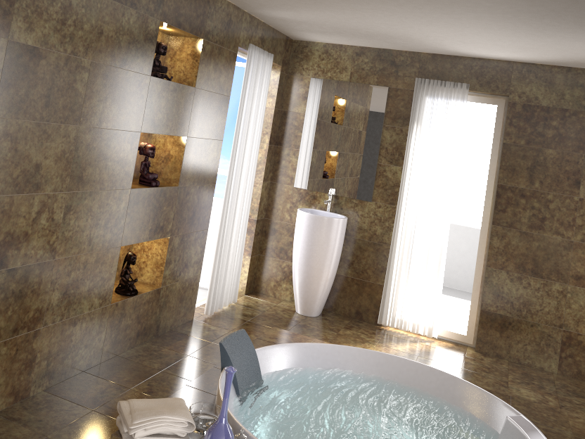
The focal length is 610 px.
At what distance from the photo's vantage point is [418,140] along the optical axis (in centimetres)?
549

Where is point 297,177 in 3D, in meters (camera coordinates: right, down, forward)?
(0.05, -0.40, 5.93)

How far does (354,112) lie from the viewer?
224 inches

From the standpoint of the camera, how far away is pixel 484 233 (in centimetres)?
551

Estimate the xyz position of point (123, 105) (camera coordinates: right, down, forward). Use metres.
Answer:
(-1.00, -0.66, 3.52)

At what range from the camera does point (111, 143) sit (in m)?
3.50

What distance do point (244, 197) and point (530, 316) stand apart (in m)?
2.57

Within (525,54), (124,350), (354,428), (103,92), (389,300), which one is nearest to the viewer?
(103,92)

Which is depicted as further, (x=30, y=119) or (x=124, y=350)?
(x=124, y=350)

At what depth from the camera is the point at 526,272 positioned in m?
5.34

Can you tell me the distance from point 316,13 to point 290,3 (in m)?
0.29

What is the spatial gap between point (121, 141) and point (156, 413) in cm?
151

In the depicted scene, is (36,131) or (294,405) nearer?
(36,131)

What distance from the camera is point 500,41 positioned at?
14.6 feet

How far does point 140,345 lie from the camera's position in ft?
14.3

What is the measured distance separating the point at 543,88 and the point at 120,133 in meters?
3.59

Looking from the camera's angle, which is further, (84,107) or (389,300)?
(389,300)

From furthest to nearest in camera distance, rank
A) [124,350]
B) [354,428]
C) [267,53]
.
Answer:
[267,53] → [124,350] → [354,428]

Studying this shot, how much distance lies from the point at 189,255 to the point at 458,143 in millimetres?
2521

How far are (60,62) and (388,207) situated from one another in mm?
3472

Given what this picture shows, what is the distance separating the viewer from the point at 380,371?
4351 millimetres

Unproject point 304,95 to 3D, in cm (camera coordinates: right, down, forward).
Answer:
(12, -120, 585)
